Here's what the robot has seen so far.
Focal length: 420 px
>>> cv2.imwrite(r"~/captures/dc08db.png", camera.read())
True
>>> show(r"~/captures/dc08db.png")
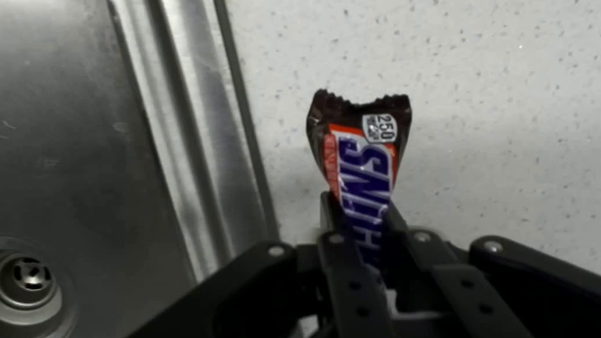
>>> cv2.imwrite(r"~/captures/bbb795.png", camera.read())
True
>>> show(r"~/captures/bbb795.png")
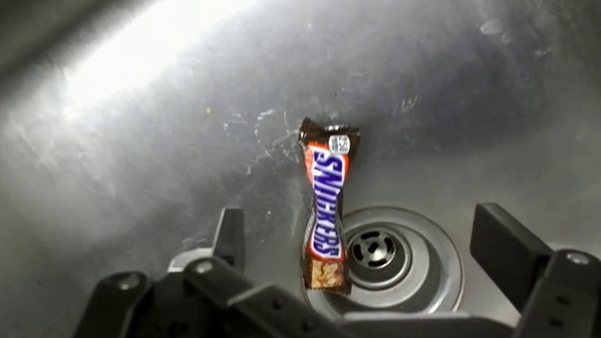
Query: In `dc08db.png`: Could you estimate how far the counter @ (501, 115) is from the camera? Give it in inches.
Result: 9.6 inches
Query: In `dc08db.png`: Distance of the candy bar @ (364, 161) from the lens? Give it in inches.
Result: 5.8 inches
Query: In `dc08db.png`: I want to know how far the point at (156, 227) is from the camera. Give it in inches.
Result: 13.7 inches
